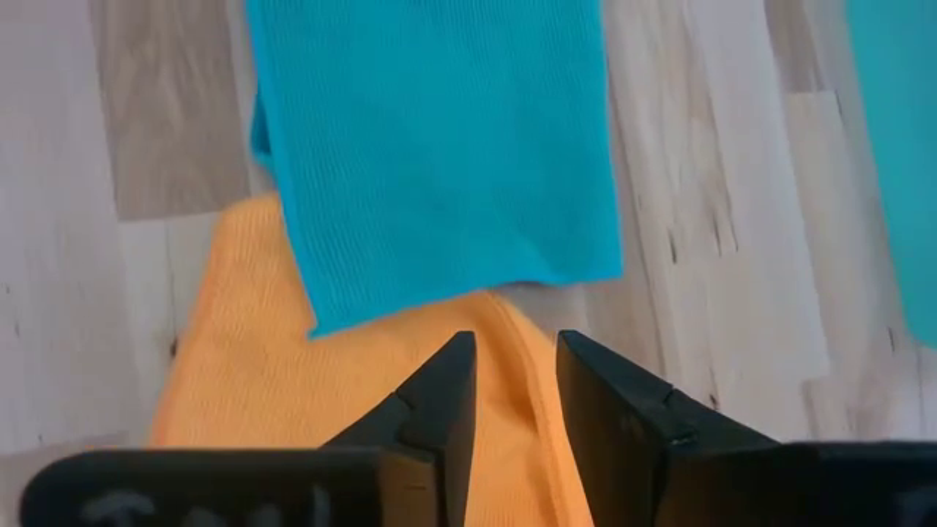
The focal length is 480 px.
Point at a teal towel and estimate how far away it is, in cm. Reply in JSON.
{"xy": [431, 131], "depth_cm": 19.1}
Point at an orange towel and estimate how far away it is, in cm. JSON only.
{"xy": [268, 388], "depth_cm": 17.3}
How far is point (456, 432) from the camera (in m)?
0.068
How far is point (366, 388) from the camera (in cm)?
18.2
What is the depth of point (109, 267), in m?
0.170
